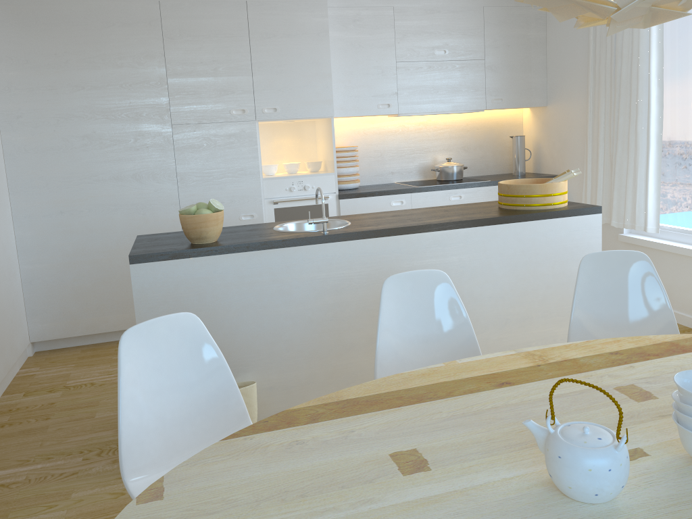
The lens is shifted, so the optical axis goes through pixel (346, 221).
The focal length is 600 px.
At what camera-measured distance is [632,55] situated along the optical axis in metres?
4.13

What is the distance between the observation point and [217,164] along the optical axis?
4.39 metres

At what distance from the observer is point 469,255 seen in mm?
3022

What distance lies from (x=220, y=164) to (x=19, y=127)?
1342mm

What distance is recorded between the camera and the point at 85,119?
4107mm

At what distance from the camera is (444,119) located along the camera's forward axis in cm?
546

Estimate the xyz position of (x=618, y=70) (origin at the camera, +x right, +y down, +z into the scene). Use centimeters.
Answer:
(195, -108, 428)

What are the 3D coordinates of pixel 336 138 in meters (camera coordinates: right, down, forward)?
(-0.09, -0.72, 5.21)

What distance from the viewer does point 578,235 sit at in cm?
318

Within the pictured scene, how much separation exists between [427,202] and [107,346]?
267cm

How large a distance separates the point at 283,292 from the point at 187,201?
186 centimetres

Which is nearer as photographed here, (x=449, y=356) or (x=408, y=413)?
(x=408, y=413)

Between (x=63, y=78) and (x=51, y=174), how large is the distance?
0.65m

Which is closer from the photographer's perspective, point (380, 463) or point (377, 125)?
point (380, 463)

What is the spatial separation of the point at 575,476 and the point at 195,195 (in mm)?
3696

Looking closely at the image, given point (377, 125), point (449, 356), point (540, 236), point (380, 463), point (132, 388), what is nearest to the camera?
point (380, 463)

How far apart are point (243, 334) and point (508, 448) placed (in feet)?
5.54

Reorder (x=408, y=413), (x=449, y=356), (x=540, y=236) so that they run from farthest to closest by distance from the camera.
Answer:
(x=540, y=236), (x=449, y=356), (x=408, y=413)

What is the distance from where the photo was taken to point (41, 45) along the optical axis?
3.98 metres

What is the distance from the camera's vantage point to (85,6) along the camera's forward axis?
402 centimetres

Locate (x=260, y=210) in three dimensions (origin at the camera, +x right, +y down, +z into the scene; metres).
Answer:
(-0.65, -0.08, 4.52)

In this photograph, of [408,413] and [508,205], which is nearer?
[408,413]

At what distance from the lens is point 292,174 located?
472 cm
